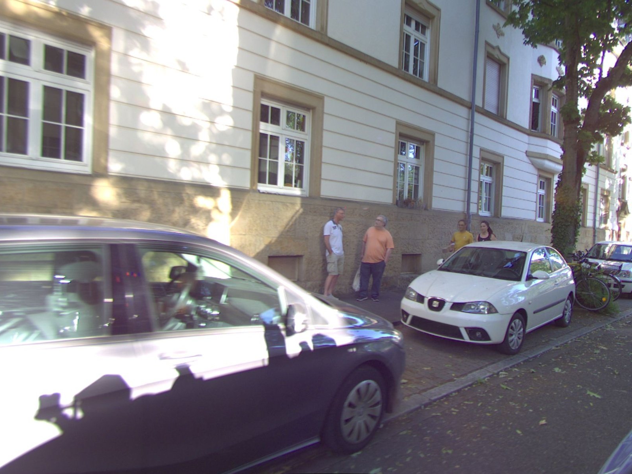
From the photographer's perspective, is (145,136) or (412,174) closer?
(145,136)

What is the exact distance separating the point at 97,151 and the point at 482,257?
640 centimetres

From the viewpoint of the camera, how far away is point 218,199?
6.51 meters

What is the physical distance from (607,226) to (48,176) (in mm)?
24144

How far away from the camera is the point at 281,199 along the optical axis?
7.29 metres

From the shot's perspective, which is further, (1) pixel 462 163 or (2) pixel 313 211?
(1) pixel 462 163

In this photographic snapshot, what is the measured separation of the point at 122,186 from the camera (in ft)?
18.5

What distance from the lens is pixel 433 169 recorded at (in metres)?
10.2

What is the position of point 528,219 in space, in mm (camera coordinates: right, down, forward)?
(7648, -618, 13768)

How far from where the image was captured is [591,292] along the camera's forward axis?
8.23 metres

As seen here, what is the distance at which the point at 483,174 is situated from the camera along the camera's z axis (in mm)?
12233

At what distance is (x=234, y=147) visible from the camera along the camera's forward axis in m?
6.74

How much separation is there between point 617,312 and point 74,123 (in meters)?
10.5

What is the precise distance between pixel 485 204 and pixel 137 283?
37.9 ft

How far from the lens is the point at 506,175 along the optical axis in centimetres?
1267

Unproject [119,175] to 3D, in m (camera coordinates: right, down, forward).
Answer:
(-2.75, -0.83, 5.62)

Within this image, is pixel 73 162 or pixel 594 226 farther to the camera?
pixel 594 226

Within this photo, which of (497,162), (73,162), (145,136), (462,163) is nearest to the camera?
(73,162)

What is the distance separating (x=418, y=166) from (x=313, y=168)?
12.5ft

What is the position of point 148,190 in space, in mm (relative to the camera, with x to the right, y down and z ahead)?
(-2443, -663, 5849)

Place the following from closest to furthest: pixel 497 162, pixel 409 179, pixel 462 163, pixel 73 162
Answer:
pixel 73 162 → pixel 409 179 → pixel 462 163 → pixel 497 162

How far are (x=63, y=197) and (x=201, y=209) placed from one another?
6.02 feet

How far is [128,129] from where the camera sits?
572 cm
